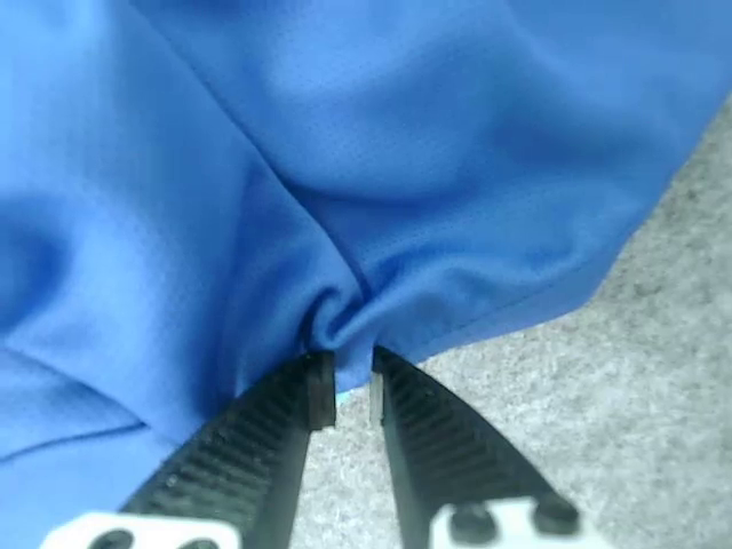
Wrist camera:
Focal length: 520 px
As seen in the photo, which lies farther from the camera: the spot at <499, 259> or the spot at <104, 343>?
the spot at <499, 259>
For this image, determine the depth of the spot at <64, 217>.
~6.2 centimetres
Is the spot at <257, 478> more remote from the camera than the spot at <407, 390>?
no
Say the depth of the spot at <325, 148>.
~9.9 centimetres
